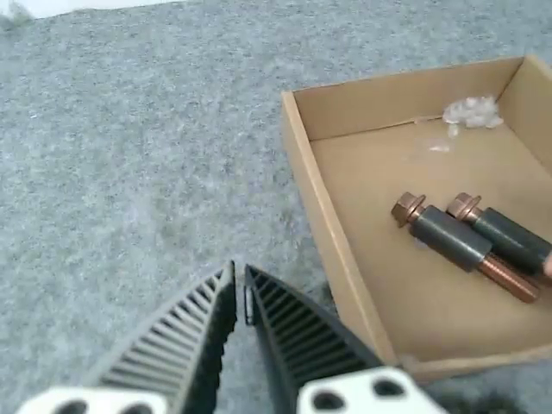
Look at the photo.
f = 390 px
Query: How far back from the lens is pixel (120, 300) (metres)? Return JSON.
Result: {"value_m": 0.211}
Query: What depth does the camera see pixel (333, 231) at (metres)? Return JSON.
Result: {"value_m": 0.173}
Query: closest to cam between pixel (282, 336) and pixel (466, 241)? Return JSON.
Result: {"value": "pixel (282, 336)"}
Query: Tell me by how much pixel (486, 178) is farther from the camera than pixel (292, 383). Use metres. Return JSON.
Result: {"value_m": 0.163}
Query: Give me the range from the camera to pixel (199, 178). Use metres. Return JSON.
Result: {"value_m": 0.259}
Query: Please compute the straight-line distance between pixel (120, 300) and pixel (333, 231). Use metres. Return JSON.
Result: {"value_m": 0.121}
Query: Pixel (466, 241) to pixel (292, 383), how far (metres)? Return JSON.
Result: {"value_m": 0.153}
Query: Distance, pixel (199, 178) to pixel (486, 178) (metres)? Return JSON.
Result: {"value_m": 0.180}
